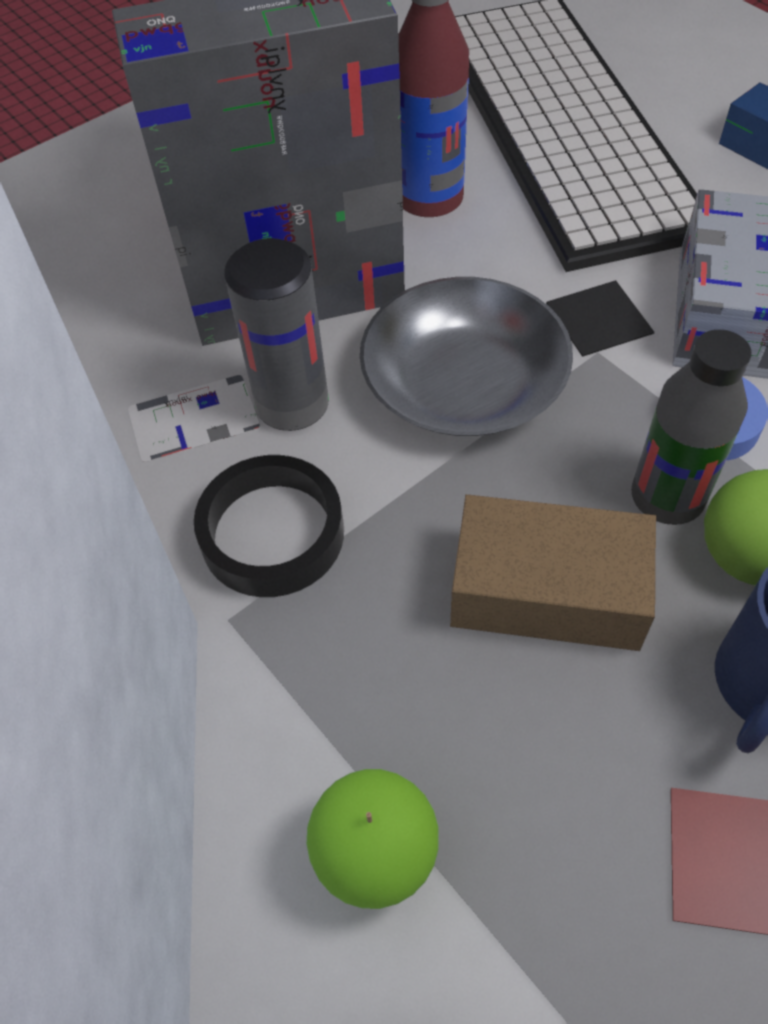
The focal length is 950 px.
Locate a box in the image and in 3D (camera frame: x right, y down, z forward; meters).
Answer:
[273,140], at (-0.069, -0.232, 0.596)

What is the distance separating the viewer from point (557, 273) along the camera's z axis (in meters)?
0.75

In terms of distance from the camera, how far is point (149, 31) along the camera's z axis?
1.804 ft

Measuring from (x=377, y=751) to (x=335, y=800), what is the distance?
75 mm

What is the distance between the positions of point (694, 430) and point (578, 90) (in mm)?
456

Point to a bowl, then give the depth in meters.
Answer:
[466, 356], 0.702 meters

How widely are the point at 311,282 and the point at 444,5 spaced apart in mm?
244

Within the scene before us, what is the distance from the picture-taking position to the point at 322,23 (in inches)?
21.56

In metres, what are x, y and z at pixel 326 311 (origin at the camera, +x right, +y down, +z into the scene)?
(-0.044, -0.153, 0.727)

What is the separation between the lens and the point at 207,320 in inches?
27.69

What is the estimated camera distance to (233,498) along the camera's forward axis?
0.64 m

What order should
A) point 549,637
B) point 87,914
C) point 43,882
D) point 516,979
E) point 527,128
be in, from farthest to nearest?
point 527,128 → point 549,637 → point 516,979 → point 87,914 → point 43,882

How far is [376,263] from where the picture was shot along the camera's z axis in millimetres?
701

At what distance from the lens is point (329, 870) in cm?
46.3

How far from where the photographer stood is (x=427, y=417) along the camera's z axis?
26.22 inches

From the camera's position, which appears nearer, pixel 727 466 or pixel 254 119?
pixel 254 119

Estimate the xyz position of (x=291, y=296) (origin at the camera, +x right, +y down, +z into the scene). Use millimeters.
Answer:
(-55, -129, 570)

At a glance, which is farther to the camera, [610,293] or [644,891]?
[610,293]

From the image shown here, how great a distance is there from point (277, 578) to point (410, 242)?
33.7 centimetres
